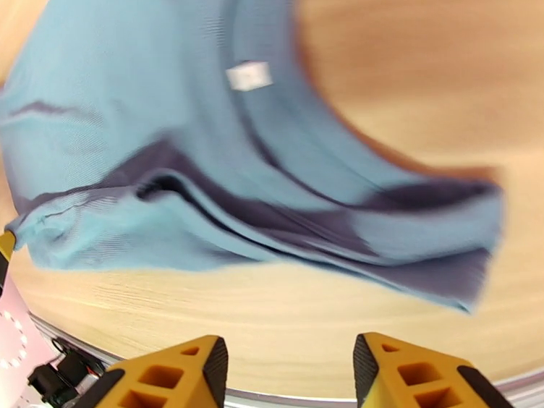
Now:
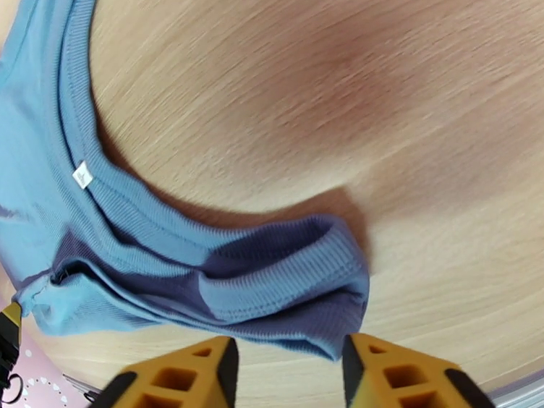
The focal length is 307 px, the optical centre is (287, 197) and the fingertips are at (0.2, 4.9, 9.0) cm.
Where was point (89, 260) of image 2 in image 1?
[187, 177]
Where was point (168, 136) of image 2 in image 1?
[371, 71]
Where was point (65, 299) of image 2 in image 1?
[102, 225]
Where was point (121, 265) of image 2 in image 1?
[244, 189]
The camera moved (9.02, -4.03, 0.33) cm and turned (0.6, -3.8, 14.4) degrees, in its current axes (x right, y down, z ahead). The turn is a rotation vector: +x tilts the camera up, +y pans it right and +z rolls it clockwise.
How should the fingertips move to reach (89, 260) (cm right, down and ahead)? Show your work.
Match in image 1: (187, 177)
Lens distortion: too large to triangulate
Depth ≈ 17.3 cm
Right of the camera ≈ -13.7 cm
Down from the camera ≈ 4.3 cm
From the fingertips = (right, down, depth) − fingertips = (-13.7, 4.3, 17.3) − (0.2, 4.9, 9.0) = (-13.9, -0.6, 8.3) cm
Is that point where the fingertips would close? no
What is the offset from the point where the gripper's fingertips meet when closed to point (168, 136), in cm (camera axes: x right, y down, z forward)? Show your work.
Match in image 1: (371, 71)
Lens distortion: too large to triangulate
Depth ≈ 12.3 cm
Right of the camera ≈ -5.2 cm
Down from the camera ≈ -2.6 cm
From the fingertips = (right, down, depth) − fingertips = (-5.2, -2.6, 12.3) − (0.2, 4.9, 9.0) = (-5.4, -7.5, 3.3) cm
Is that point where the fingertips would close? no
